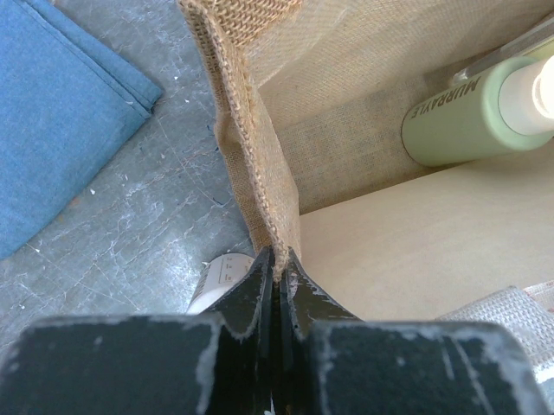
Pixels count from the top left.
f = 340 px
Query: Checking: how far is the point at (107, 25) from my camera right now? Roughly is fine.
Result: ~0.31 m
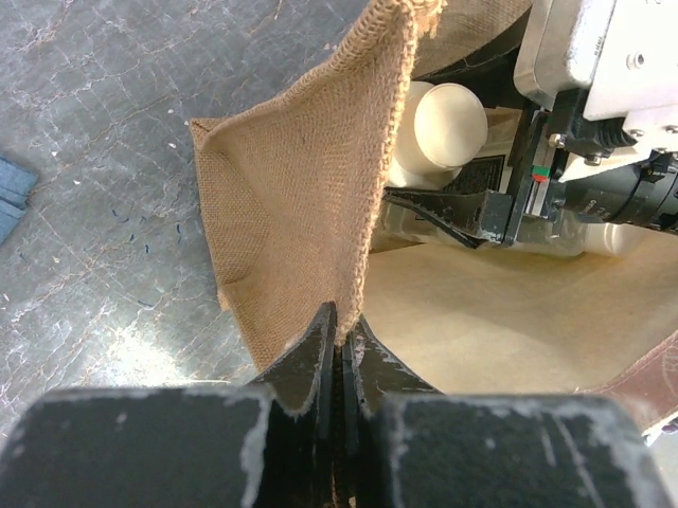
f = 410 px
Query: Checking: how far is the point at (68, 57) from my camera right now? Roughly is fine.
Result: ~0.29 m
